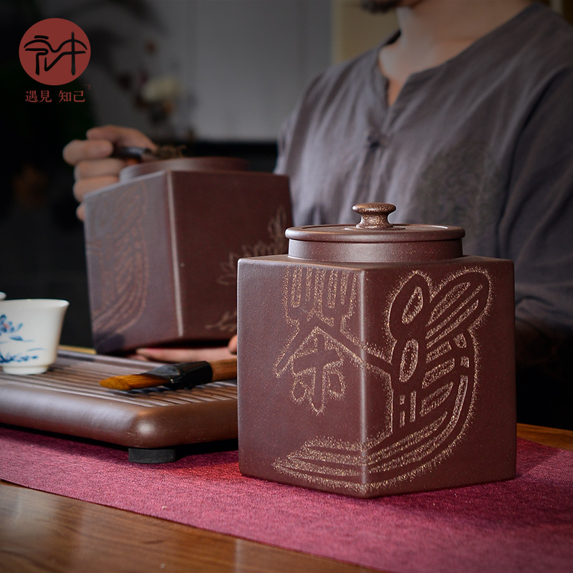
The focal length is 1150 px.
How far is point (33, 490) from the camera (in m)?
0.72
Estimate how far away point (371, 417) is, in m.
0.69
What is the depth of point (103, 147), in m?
1.16
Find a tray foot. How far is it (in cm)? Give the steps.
Position in the image: (152, 455)
Endpoints: (127, 455), (177, 455)
Apparent size = 177 - 127 = 50 px
Physical size ≈ 3.3 cm
Distance = focal length * physical size / apparent size = 1150 * 3.3 / 50 = 75.9 cm
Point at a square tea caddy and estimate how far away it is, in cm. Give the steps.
Position in the image: (377, 360)
Endpoints: (240, 328), (513, 392)
Apparent size = sqrt((513 - 240)^2 + (392 - 328)^2) = 280 px
Physical size ≈ 17.2 cm
Distance = focal length * physical size / apparent size = 1150 * 17.2 / 280 = 70.6 cm
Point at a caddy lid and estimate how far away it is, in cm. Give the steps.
Position in the image: (374, 240)
Endpoints: (289, 238), (460, 238)
Apparent size = 460 - 289 = 171 px
Physical size ≈ 10.6 cm
Distance = focal length * physical size / apparent size = 1150 * 10.6 / 171 = 71.3 cm
